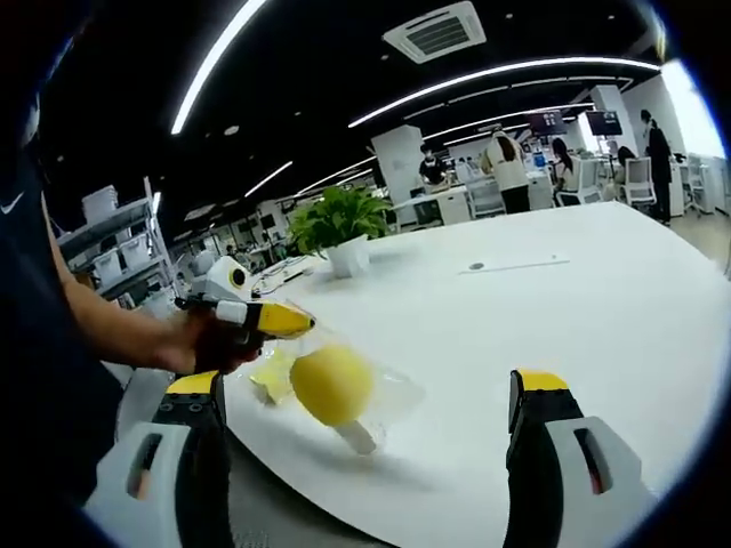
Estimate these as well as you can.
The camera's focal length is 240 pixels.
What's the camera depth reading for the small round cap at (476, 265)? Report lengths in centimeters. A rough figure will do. 59 centimeters
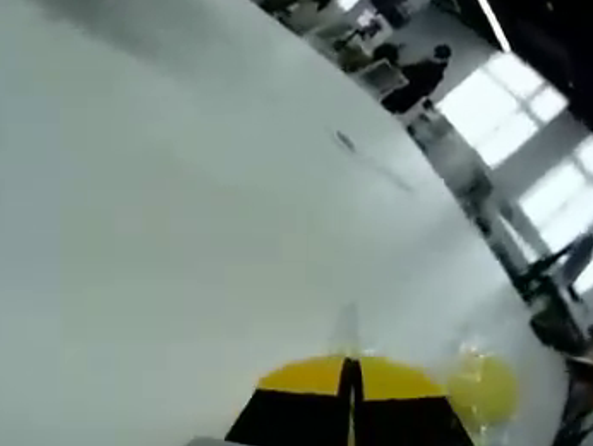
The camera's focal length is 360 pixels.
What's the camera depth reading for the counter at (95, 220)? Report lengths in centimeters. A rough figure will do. 17 centimeters
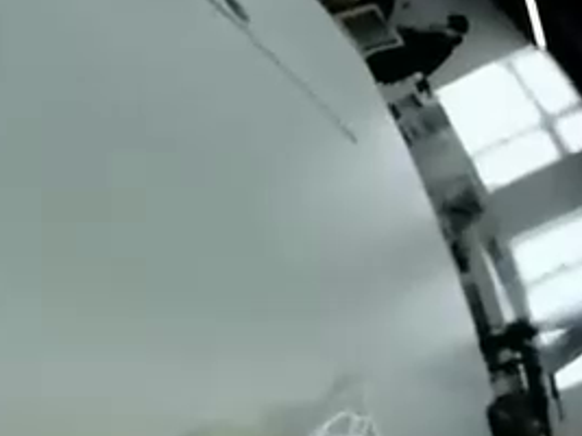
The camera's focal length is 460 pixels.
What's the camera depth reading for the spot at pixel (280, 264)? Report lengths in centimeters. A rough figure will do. 26 centimeters
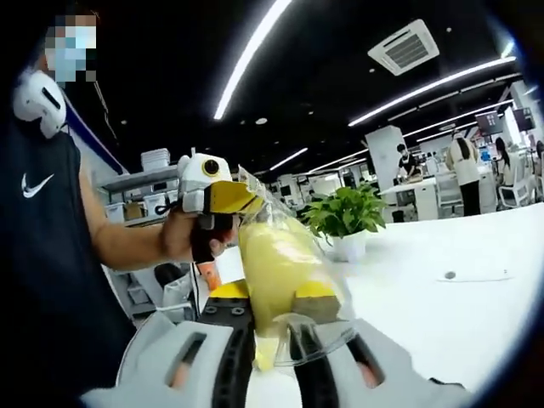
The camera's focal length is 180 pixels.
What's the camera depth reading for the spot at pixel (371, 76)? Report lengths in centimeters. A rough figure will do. 219 centimeters
